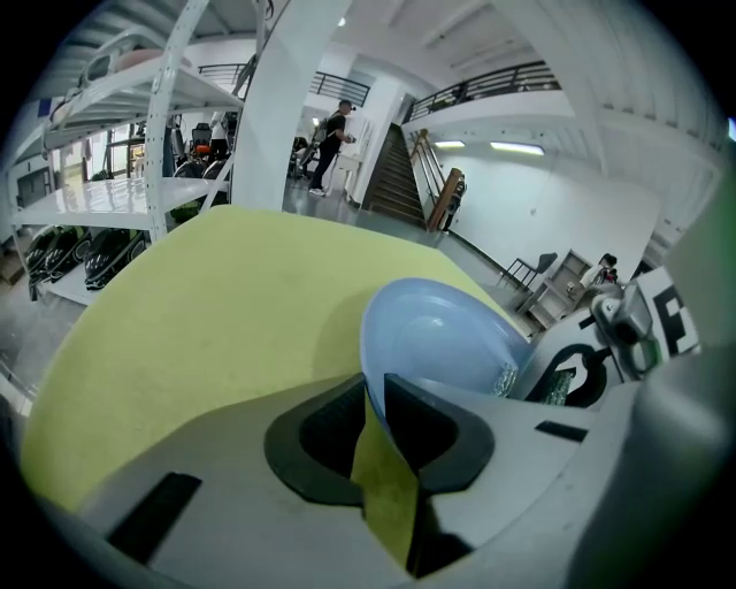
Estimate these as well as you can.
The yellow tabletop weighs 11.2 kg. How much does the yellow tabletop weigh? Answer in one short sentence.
The yellow tabletop weighs 11.2 kg.

Is it the point at (415, 206) or the point at (367, 137) that's closer to the camera? Reply in plain English.
The point at (367, 137) is in front.

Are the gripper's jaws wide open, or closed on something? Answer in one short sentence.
The jaws are closed on the rim of an object.

distance camera the staircase at (397, 180)
Answer in meters. A rough figure will do. Reply in plain English.
Roughly 3.3 m.

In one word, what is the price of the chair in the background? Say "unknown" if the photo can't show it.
Unknown

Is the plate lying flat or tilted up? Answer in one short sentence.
The plate is tilted up.

